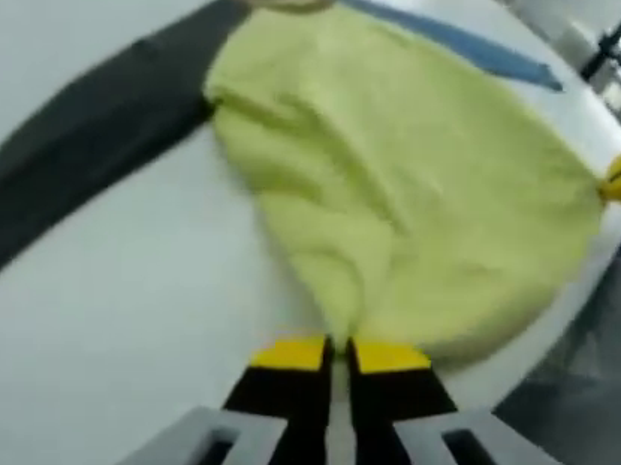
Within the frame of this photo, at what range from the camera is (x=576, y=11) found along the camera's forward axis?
2.291m

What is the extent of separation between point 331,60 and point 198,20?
0.492 ft

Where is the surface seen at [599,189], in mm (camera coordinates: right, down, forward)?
(247, -30, 188)

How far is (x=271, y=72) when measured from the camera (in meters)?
0.227

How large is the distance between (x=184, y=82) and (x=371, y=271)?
0.195 metres

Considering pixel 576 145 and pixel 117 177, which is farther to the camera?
pixel 576 145

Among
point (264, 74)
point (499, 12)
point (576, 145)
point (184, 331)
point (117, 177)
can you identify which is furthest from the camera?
point (499, 12)

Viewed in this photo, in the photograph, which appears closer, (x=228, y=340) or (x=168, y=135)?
(x=228, y=340)

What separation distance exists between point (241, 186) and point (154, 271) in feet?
0.240

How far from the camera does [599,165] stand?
0.321 metres

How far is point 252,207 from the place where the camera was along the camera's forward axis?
0.186 metres

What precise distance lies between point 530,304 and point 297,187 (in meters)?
0.161

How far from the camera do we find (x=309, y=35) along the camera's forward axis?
0.882ft

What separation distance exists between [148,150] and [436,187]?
19.5 cm

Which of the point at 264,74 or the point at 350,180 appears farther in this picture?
the point at 264,74

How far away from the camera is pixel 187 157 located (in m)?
0.191

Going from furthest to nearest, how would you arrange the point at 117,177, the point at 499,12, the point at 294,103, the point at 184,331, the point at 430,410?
the point at 499,12 > the point at 294,103 > the point at 117,177 > the point at 184,331 > the point at 430,410

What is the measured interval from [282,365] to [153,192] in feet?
0.438

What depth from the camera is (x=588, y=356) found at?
181 mm

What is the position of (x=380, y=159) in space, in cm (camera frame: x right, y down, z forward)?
(4.6, -4.8, 20.2)

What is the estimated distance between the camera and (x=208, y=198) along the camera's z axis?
0.598ft

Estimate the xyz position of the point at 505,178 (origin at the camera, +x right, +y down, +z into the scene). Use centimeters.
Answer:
(15.8, -4.1, 22.3)

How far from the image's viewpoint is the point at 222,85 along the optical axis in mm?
211
